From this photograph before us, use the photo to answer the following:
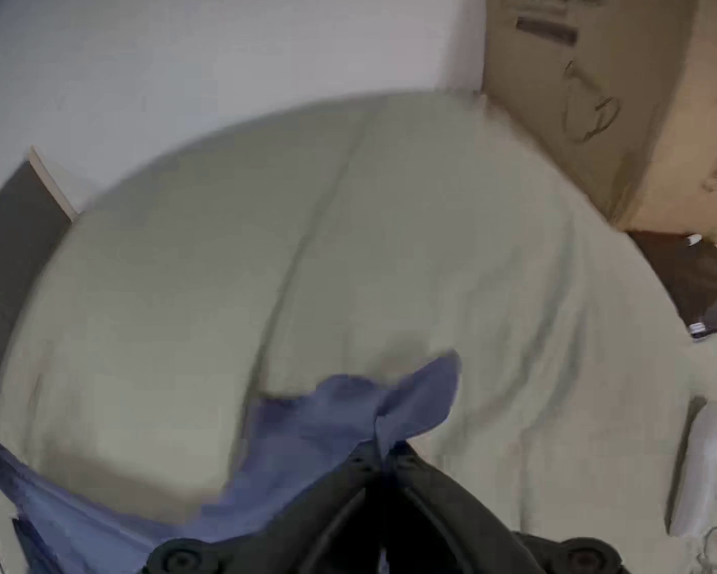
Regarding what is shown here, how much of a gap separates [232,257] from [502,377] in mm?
308

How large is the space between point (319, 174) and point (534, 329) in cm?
34.7

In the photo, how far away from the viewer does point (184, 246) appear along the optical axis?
0.369m

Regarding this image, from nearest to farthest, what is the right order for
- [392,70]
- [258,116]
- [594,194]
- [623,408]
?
[623,408] → [594,194] → [392,70] → [258,116]

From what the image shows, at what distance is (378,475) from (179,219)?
1.638 feet

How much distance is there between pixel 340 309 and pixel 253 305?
9.1 cm

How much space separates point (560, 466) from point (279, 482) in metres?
0.200

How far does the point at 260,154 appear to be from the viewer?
0.512m

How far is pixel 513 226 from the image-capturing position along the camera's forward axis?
285mm

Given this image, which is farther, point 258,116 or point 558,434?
point 258,116

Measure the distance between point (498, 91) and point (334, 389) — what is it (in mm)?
720

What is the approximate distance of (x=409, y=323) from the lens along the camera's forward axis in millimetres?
232

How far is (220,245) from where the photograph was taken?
0.347 m

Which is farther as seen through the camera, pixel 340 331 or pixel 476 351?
pixel 340 331

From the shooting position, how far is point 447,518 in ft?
0.173

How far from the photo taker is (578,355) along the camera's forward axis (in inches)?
7.33

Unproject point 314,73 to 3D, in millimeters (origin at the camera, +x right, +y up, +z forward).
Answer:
(-123, 558, 626)

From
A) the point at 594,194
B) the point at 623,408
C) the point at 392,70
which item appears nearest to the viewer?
the point at 623,408

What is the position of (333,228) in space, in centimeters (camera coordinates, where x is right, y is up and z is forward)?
(-2.8, 6.5, 32.2)

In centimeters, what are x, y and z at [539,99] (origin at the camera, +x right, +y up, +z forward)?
(30.6, 34.6, 37.9)

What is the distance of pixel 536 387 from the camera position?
179mm

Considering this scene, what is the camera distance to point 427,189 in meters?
0.345
